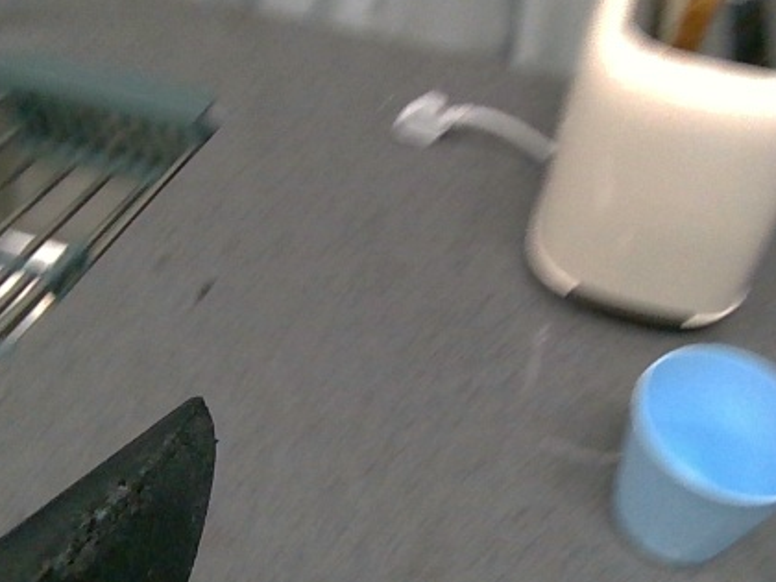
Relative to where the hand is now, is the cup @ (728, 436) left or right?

right

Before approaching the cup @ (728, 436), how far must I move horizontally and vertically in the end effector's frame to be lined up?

right: 0.128 m, down: 0.175 m

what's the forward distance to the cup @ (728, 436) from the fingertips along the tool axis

about 0.200 m

